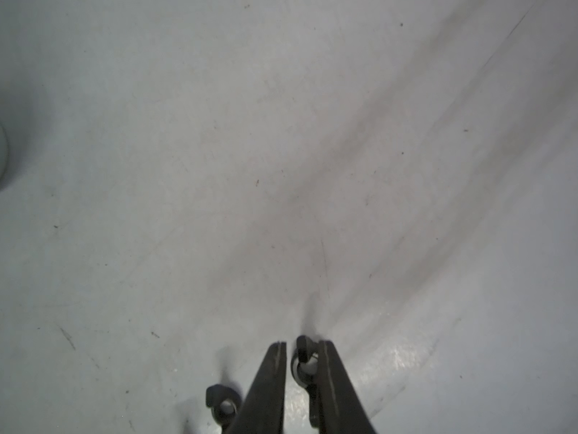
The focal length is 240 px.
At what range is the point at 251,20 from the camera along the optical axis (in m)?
0.130

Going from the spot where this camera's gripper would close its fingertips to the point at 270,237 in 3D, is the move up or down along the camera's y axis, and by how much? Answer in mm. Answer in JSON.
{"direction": "up", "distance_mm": 41}

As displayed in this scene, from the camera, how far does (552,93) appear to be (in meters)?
0.109

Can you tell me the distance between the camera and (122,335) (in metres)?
0.138

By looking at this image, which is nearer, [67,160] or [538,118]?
[538,118]

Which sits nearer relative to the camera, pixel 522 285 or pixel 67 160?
pixel 522 285

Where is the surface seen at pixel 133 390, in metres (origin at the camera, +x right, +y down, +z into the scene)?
(-0.084, 0.088, 0.138)

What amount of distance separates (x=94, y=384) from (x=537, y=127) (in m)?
0.262

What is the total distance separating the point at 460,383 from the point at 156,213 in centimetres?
17.7

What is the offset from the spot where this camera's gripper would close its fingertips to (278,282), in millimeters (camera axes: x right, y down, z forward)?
(-12, -19, 32)

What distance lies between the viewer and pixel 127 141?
0.452 feet

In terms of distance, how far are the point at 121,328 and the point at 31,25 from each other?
6.45 inches

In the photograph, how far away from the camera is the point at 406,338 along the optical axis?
0.389 ft

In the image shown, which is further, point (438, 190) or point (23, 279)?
point (23, 279)

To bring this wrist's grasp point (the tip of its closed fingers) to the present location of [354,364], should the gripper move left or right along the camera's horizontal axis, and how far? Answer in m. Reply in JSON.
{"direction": "right", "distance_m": 0.027}

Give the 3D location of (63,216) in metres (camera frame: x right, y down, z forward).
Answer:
(-0.124, 0.000, 0.143)

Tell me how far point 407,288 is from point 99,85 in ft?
0.632

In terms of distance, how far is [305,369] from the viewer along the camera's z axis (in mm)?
124

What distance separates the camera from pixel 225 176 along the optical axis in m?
0.131

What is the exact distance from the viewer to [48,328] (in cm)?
14.4

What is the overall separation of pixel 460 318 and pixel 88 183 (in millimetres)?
207

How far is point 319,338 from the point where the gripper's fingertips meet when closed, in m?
0.032

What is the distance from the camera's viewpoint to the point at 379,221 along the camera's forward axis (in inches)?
4.74

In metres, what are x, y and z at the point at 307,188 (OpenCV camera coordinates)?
(0.010, -0.014, 0.125)

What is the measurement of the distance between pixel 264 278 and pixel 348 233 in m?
0.049
